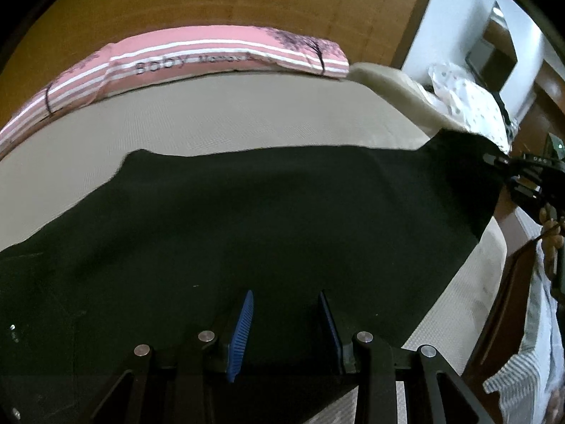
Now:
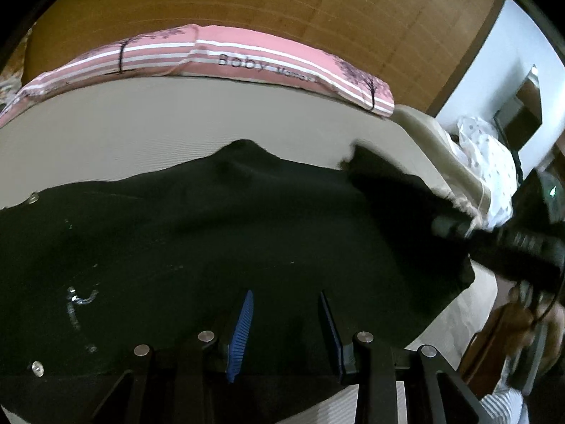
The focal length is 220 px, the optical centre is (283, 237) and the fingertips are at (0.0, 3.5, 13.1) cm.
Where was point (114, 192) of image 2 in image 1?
[20, 254]
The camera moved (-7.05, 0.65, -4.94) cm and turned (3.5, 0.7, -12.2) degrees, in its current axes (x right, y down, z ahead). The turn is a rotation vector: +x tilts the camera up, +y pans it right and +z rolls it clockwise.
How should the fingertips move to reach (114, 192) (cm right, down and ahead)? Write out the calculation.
Same point in image 1: (20, 254)
Lens distortion: too large to triangulate
Depth ≈ 13.8 cm
Right of the camera ≈ -13.9 cm
Down from the camera ≈ -3.6 cm
Offset = (right, down, depth) − fingertips = (-13.9, -3.6, 13.8) − (0.0, 3.5, 13.1) = (-13.9, -7.1, 0.7) cm
Would closing now pinch that exact spot? no
